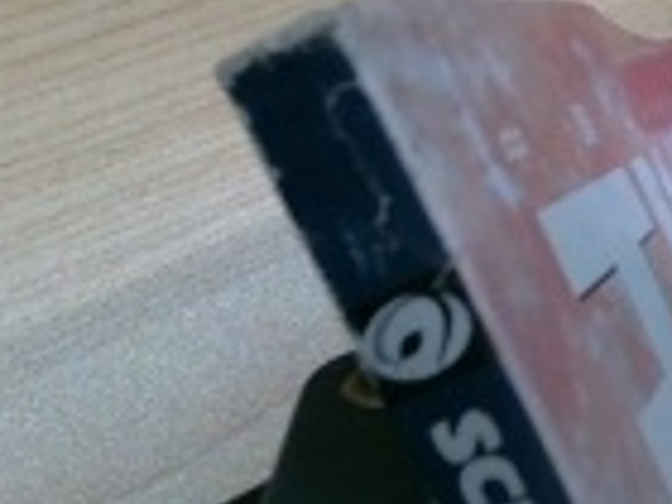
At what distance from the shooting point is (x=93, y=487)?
0.460ft

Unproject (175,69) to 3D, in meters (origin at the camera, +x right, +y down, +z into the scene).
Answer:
(-0.024, -0.028, 0.170)

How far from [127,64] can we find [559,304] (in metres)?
0.117

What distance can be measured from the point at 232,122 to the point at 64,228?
0.028 meters

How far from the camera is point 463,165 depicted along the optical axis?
62mm

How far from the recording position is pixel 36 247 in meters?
0.154

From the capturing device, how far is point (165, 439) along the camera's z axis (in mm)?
143

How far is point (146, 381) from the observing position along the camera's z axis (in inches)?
5.78

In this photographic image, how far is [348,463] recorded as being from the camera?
7.1 centimetres

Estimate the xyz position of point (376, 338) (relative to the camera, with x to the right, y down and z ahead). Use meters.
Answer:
(0.002, 0.005, 0.058)

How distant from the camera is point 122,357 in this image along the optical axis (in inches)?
5.82

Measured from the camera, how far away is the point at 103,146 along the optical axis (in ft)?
0.532

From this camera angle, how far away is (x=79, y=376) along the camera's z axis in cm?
14.6

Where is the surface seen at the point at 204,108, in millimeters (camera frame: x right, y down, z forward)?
(-19, -22, 167)
